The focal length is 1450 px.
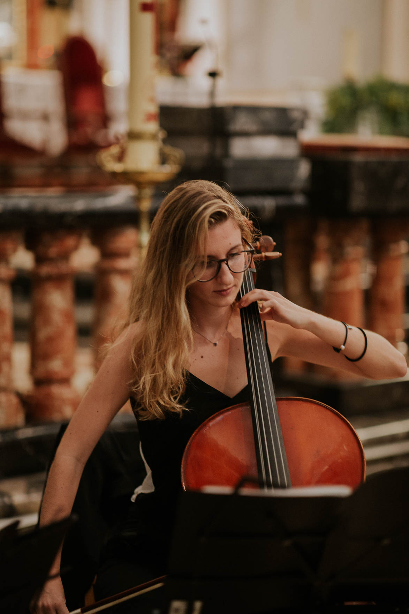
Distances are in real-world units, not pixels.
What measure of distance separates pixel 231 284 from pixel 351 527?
82 centimetres

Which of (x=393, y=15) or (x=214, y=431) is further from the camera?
(x=393, y=15)

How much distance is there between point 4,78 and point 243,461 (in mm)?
10436

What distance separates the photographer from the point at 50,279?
5.38 m

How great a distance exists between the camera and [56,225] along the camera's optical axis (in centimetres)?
520

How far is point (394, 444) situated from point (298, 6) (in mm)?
15403

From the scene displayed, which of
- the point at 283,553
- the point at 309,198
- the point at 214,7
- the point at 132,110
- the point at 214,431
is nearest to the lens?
the point at 283,553

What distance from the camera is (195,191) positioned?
3025mm

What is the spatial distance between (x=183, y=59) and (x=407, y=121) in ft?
31.6

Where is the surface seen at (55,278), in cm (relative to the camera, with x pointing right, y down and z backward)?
(-55, -11, -538)

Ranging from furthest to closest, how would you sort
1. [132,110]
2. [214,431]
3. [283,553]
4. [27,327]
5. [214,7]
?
[214,7], [27,327], [132,110], [214,431], [283,553]

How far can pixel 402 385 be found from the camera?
7016 millimetres

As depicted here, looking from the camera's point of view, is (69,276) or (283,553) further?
(69,276)

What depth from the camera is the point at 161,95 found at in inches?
409

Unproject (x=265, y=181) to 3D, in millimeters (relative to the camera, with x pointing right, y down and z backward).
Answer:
(263, -541, -6289)

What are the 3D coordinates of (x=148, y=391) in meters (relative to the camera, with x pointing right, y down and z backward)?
(-0.12, 0.18, -3.06)

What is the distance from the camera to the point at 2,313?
5.22m

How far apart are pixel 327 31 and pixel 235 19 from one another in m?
1.50

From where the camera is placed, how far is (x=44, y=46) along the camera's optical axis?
16.1 metres

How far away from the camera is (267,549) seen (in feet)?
7.61

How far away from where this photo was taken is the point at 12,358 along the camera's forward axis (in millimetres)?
5398

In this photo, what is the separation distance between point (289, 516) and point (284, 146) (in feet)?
14.0

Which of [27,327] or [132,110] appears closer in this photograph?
[132,110]
